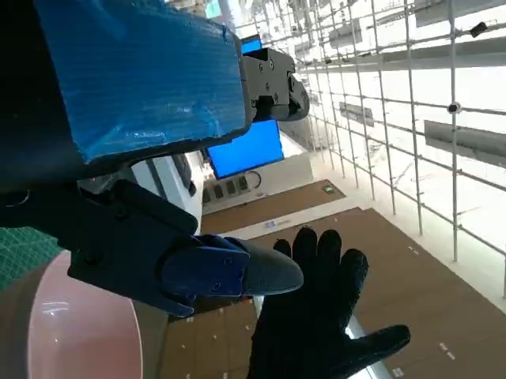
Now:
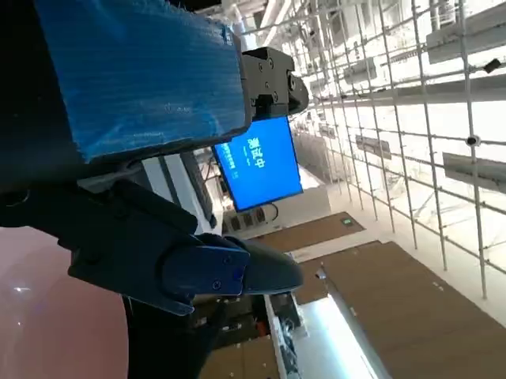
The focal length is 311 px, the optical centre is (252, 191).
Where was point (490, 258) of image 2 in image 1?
[463, 223]
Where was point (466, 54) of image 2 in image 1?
[453, 18]
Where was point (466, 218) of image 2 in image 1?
[442, 185]
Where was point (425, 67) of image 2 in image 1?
[412, 30]
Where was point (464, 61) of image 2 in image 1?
[451, 24]
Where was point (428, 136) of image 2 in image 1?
[411, 103]
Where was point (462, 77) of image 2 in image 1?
[448, 42]
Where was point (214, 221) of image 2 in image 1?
[194, 189]
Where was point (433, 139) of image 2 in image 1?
[416, 106]
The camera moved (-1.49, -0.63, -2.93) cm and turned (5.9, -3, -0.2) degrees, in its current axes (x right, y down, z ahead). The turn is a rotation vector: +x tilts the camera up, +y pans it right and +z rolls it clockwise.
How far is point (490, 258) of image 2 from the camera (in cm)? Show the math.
Match in image 1: (463, 223)
Lens distortion: small
With the camera's turn undone = (463, 223) rotated by (-5.9, 3, 0.2) degrees = (491, 259)
Disparity in x = 491 - 490 = 1 px, too small to triangulate
Depth by eye ≈ 267.9 cm
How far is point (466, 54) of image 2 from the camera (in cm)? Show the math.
Match in image 1: (453, 18)
Lens distortion: small
With the camera's turn undone = (453, 18) rotated by (-5.9, 3, 0.2) degrees = (466, 53)
Disparity in y = 53 - 54 = -1 px, too small to triangulate
Depth by eye ≈ 230.7 cm
